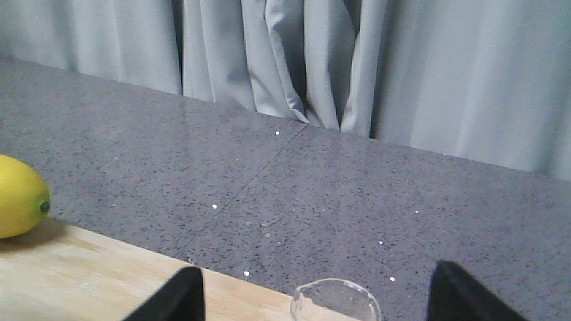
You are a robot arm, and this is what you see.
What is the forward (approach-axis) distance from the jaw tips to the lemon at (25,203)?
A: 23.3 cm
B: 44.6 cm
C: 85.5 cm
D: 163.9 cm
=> A
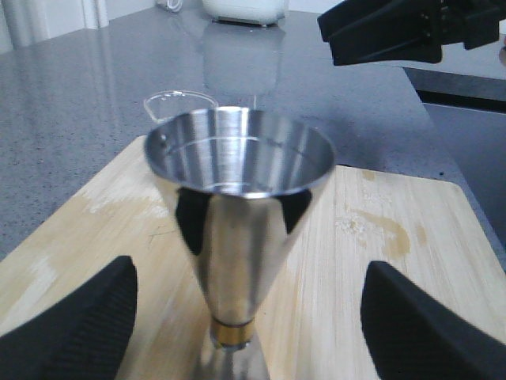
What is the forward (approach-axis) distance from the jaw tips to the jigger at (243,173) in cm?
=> 1.3 cm
